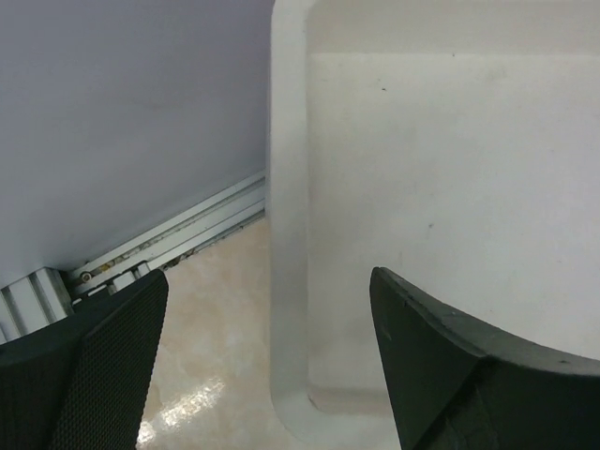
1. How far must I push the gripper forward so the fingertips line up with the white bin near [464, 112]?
9.2 cm.
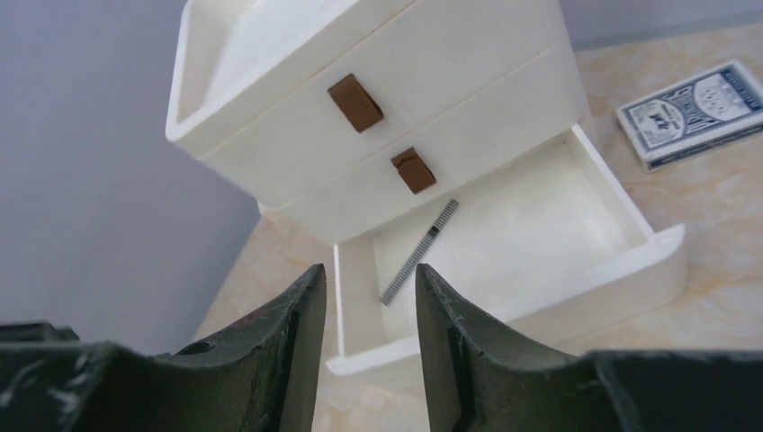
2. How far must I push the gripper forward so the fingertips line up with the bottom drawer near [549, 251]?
11.1 cm.
